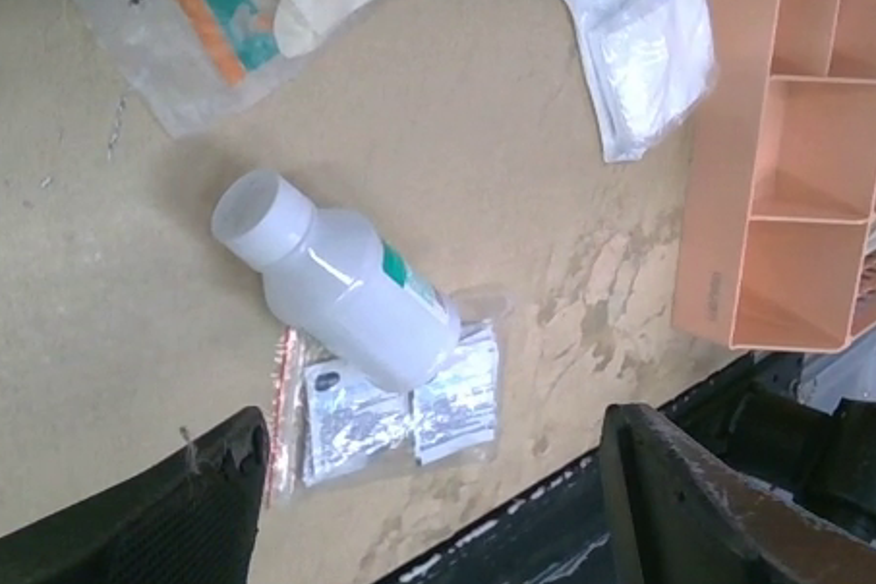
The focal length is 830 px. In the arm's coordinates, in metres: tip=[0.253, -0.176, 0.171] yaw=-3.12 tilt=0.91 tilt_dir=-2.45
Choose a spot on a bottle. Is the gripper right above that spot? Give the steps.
Bottle: pixel (347, 292)
Spot straight below the gripper: (91, 243)
Gap right in the image ≈ 0.066 m
Gap up in the image ≈ -0.021 m
Image right, in the arm's axes = (cos(yaw), sin(yaw)) = (cos(-3.12), sin(-3.12)) = (-1.000, -0.022)
Image up, in the arm's axes = (-sin(yaw), cos(yaw)) = (0.022, -1.000)
Move = gap right × image right + gap up × image up = 0.066 × (-1.000, -0.022) + (-0.021) × (0.022, -1.000) = (-0.066, 0.020) m
Goal = tip + move = (0.253, -0.176) + (-0.066, 0.020) = (0.187, -0.156) m
Length of the move = √((-0.066)² + 0.020²) = 0.069 m
Lined up (within 0.02 m)? 0.069 ≥ 0.02, so no
